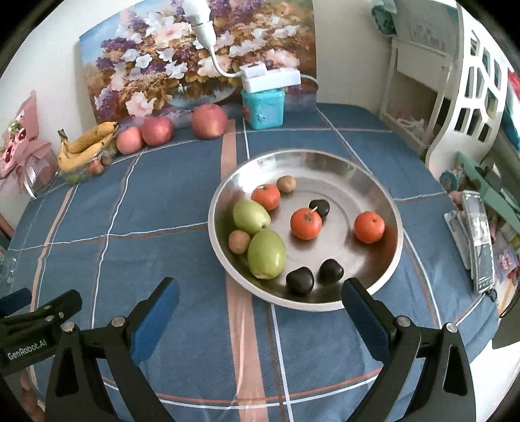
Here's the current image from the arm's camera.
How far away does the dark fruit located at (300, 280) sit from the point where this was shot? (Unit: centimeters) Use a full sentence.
The camera sees the dark fruit located at (300, 280) at a depth of 18.3 cm.

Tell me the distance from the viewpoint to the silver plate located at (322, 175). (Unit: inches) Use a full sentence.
In this image, the depth of the silver plate located at (322, 175) is roughly 11.4 in.

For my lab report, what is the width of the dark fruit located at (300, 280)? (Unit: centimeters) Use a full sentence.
A gripper closing on the dark fruit located at (300, 280) needs an opening of about 2.6 cm.

